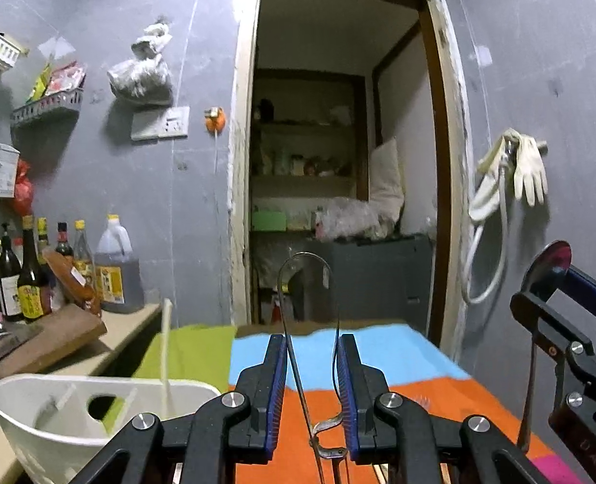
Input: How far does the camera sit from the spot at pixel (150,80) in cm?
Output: 62.7
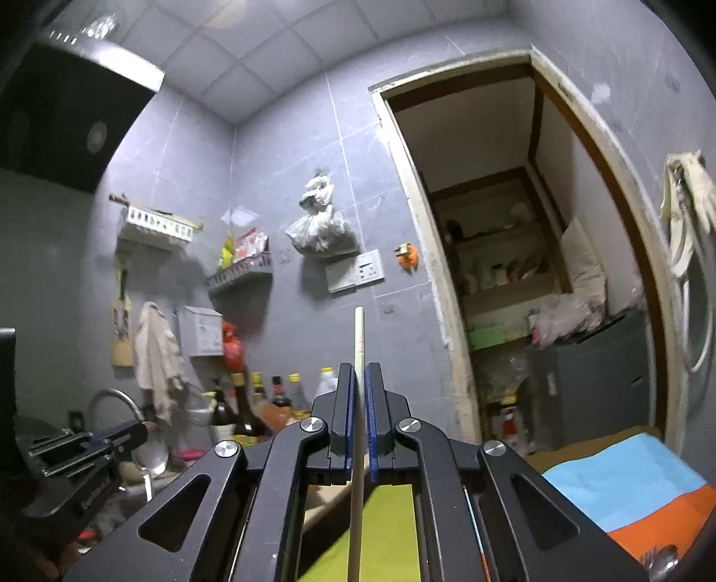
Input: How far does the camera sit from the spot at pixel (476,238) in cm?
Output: 184.6
